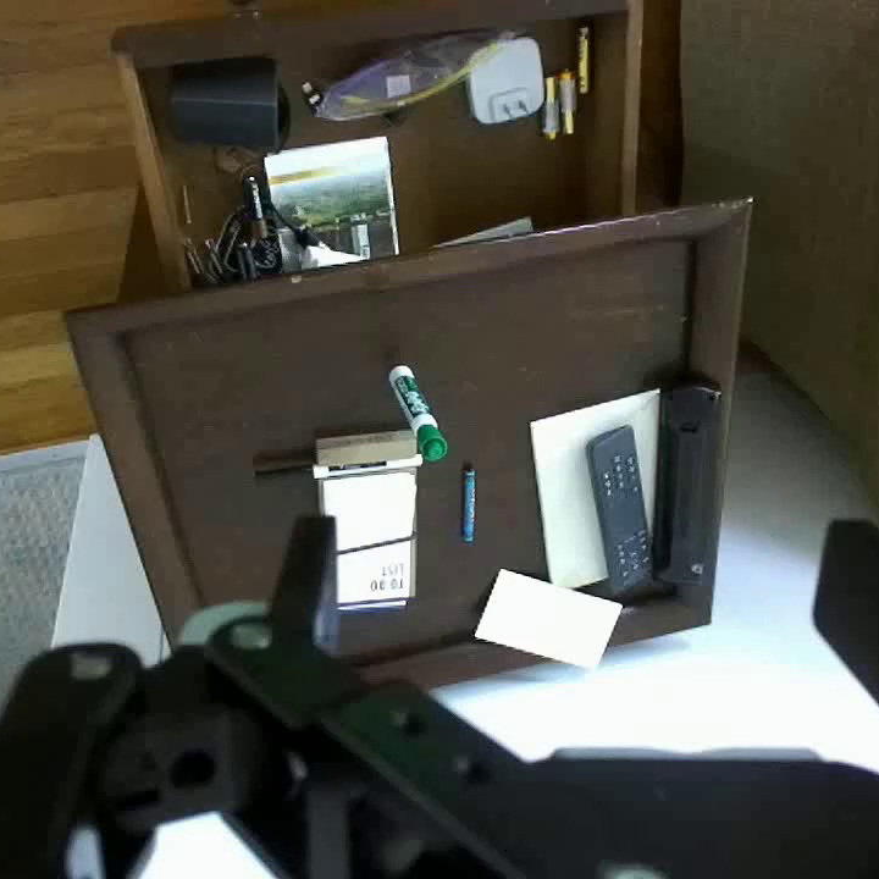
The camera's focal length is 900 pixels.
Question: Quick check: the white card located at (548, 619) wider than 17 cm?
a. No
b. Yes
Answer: a. No

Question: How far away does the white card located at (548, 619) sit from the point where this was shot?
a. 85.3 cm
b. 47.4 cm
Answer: a. 85.3 cm

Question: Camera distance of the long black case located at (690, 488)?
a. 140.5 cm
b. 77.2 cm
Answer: b. 77.2 cm

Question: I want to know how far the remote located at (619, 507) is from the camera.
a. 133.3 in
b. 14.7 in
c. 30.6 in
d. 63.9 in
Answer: c. 30.6 in

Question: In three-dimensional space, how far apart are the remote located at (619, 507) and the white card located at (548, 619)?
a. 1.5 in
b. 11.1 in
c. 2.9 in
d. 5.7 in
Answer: d. 5.7 in

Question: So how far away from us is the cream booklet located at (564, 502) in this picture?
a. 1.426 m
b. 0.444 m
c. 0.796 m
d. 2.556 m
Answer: c. 0.796 m

